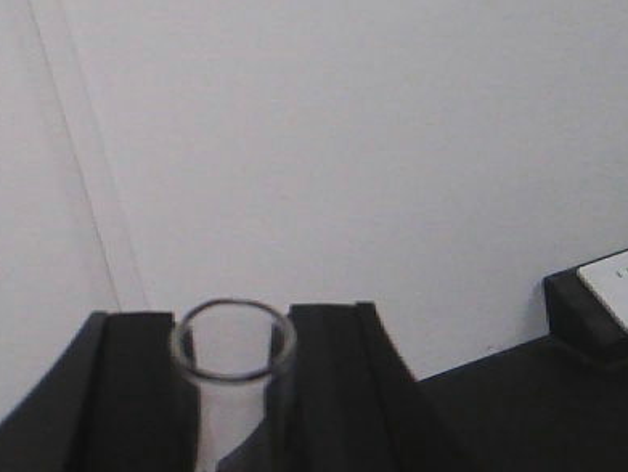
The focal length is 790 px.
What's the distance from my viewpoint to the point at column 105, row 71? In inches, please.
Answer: 27.8 in
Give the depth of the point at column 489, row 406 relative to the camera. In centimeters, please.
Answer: 83.3 cm
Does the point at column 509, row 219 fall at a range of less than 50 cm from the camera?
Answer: No
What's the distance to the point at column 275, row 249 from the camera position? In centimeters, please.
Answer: 80.7 cm
